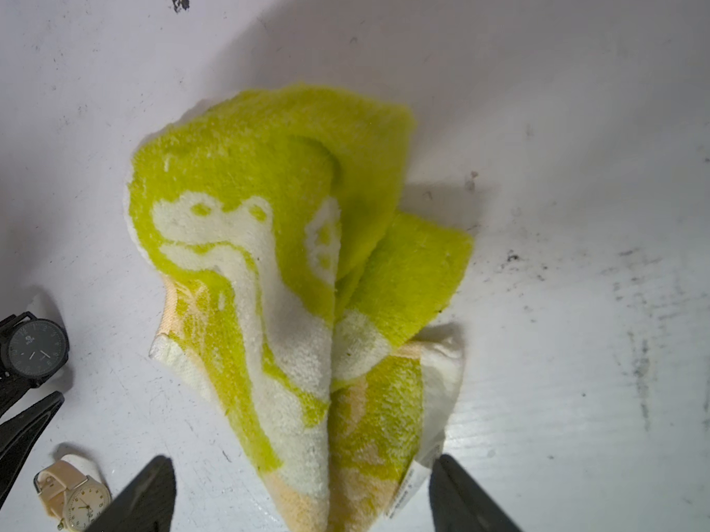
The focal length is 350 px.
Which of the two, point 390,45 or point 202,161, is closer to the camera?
point 202,161

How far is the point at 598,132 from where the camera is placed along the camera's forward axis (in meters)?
0.145

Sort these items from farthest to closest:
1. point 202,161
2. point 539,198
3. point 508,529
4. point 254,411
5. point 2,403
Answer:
point 2,403
point 539,198
point 254,411
point 202,161
point 508,529

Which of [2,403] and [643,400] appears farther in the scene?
[2,403]

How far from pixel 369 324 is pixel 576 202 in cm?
9.1

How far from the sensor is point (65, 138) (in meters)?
0.214

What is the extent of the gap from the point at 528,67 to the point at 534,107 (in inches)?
0.56

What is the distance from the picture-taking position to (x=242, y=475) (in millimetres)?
213

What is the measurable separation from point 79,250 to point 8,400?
11.9cm

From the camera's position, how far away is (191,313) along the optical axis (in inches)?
7.24

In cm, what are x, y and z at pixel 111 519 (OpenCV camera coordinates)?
(-4.9, 4.8, 6.3)

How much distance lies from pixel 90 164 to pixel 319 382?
0.214 metres

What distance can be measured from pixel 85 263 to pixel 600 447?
0.308m

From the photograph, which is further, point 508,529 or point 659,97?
point 659,97

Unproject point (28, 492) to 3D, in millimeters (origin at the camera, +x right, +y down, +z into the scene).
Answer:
(-314, 204, 287)

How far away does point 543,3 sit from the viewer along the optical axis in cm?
14.3

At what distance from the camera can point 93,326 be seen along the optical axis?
0.231 meters

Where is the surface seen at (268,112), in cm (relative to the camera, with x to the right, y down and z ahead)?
(-2.6, -4.2, 10.1)

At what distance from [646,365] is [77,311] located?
32.9 cm

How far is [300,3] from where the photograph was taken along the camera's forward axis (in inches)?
6.47

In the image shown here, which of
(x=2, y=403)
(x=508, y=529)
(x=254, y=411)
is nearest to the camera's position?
(x=508, y=529)

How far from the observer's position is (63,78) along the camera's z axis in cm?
20.8

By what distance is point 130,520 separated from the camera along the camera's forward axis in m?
0.064
